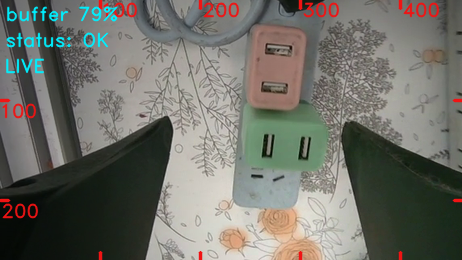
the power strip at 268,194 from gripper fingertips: 8.1 centimeters
